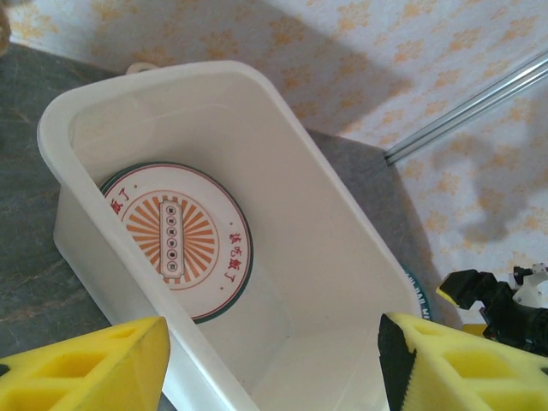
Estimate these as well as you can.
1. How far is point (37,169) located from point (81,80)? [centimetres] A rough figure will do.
14 centimetres.
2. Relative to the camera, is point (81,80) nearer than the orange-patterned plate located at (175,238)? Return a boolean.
False
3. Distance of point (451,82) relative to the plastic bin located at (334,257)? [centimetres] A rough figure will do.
50 centimetres.
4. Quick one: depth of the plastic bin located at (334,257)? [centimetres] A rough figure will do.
39 centimetres.
